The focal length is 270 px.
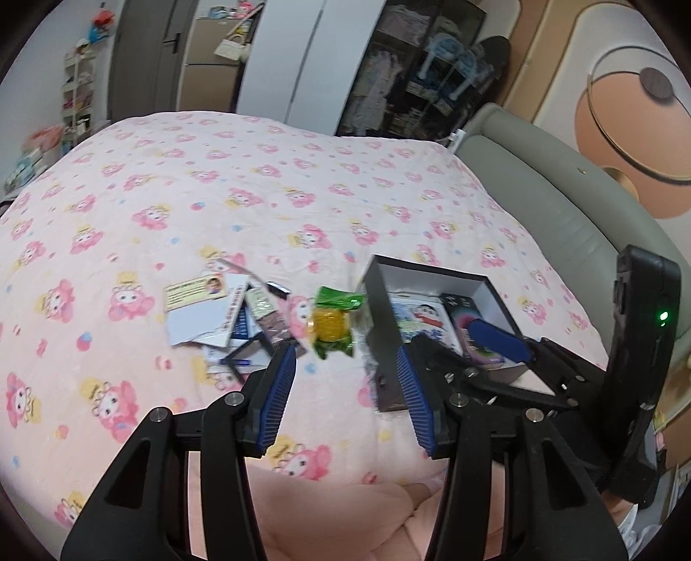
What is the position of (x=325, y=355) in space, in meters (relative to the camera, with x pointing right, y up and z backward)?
(-0.029, -0.114, -0.397)

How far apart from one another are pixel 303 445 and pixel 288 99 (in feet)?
6.526

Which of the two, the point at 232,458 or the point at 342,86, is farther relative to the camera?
the point at 342,86

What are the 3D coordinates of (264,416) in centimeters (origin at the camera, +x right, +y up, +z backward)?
(-2.4, -4.1, -7.0)

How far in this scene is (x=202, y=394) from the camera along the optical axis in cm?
28.9

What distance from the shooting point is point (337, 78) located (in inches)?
57.82

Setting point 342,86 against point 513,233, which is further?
point 342,86

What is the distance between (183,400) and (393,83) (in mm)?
2161

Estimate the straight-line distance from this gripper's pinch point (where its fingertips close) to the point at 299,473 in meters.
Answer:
0.262

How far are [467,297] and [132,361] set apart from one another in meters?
0.651

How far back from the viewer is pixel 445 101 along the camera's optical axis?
1.666m

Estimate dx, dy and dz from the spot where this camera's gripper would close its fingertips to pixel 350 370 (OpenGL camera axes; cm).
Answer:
(1.0, -10.0, -26.0)

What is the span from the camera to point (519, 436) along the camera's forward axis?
0.178 feet

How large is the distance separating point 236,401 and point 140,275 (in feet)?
1.381

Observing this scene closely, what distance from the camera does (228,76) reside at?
133.5cm

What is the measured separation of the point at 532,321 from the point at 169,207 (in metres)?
0.899

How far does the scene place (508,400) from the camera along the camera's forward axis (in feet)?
0.318

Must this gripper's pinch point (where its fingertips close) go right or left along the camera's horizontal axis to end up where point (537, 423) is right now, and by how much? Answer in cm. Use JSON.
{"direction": "right", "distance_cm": 5.8}

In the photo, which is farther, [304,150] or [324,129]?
[324,129]

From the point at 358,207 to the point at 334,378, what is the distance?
0.509 m

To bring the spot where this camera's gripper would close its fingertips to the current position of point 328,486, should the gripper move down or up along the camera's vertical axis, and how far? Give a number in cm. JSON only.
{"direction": "down", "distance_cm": 22.6}

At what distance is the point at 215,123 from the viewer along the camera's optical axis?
2.925ft

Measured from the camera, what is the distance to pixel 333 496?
0.801ft

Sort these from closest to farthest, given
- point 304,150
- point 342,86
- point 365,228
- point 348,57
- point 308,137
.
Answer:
point 365,228 → point 304,150 → point 308,137 → point 348,57 → point 342,86

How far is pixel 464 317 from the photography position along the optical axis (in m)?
0.511

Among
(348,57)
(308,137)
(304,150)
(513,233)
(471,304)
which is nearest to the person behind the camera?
(471,304)

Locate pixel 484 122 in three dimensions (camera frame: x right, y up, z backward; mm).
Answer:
(805, 916, -1166)
